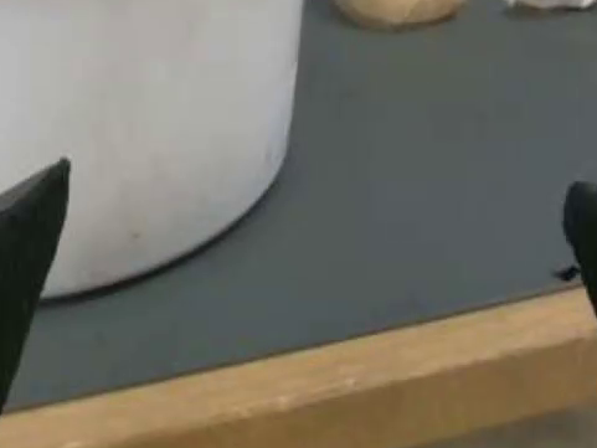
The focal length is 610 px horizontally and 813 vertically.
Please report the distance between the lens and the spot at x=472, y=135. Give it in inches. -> 11.5 inches
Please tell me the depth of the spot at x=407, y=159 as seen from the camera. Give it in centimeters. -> 27.4 centimeters
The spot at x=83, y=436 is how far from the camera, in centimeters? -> 16.1 centimeters
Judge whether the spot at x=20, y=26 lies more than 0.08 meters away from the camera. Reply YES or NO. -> YES
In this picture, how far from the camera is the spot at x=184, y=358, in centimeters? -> 18.2 centimeters
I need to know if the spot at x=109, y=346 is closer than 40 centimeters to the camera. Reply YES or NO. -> YES
